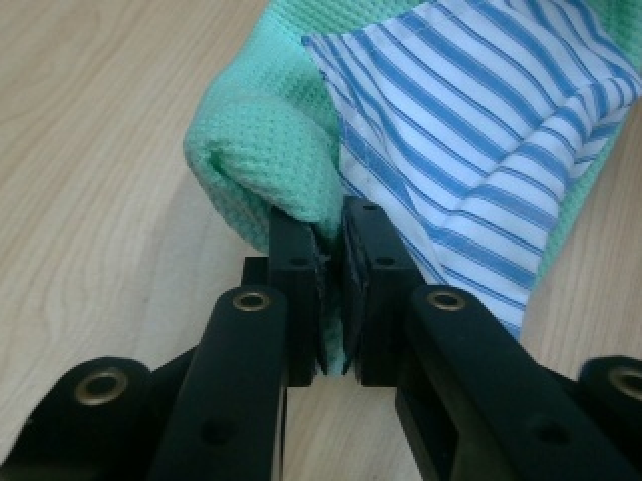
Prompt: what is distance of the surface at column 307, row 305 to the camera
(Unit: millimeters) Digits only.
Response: 82

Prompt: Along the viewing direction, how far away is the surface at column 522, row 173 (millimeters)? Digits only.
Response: 124

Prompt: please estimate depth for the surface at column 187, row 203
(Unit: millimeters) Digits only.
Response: 173

